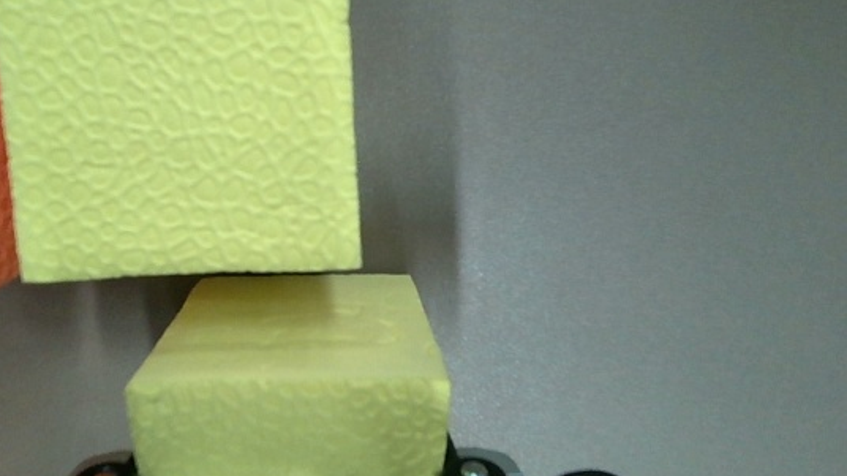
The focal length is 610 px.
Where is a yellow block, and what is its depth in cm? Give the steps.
Position in the image: (289, 400)
Endpoints: (130, 420), (446, 420)
Size in the image = 446 - 130 = 316 px
Actual size ≈ 5.6 cm
Distance = focal length · actual size / size in the image = 610 · 5.6 / 316 = 10.8 cm
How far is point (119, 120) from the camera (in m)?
0.10
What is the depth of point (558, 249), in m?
0.17
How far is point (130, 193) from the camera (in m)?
0.10
